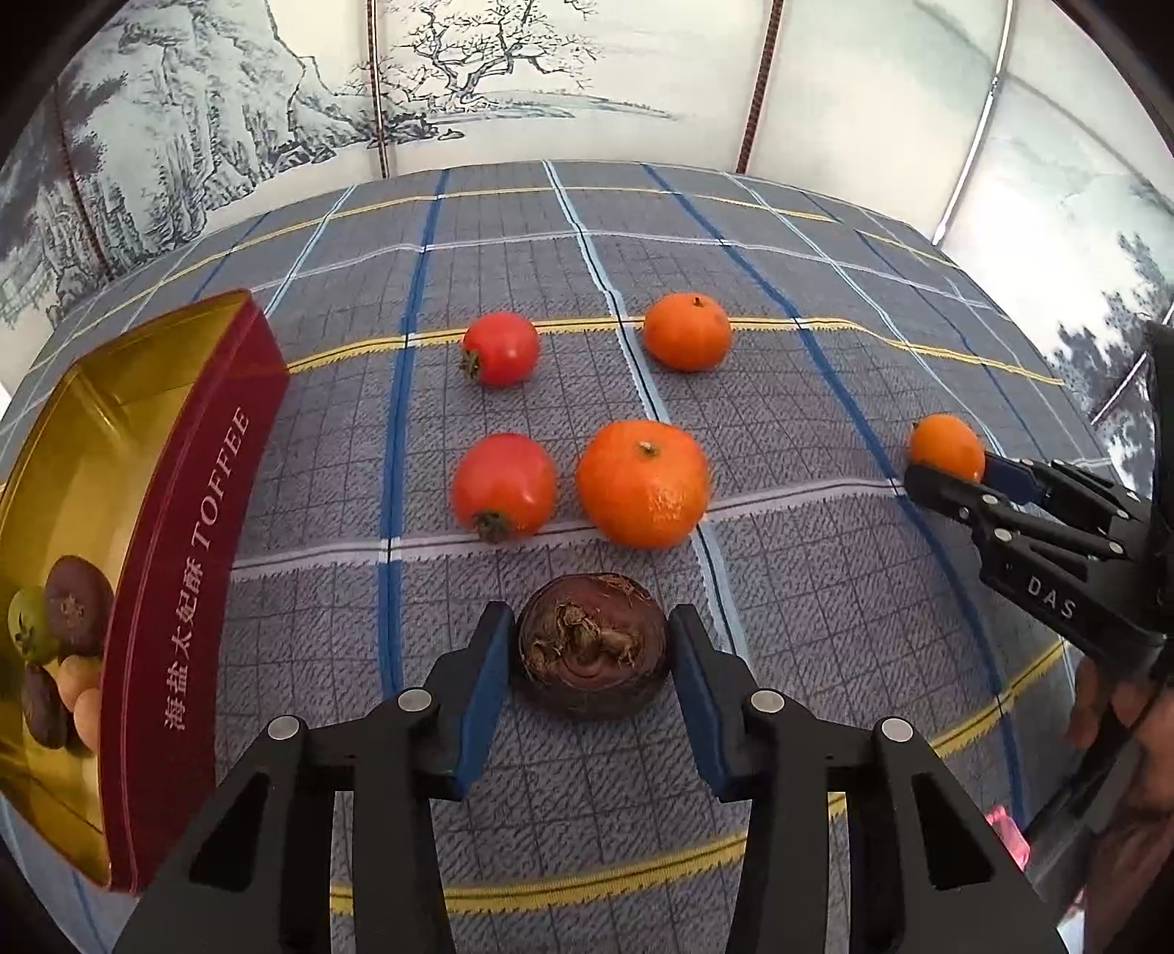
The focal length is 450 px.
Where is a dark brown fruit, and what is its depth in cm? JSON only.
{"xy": [592, 654], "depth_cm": 10.0}
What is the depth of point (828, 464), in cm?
17.2
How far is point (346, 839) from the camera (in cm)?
8.6
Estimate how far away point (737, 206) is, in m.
0.339
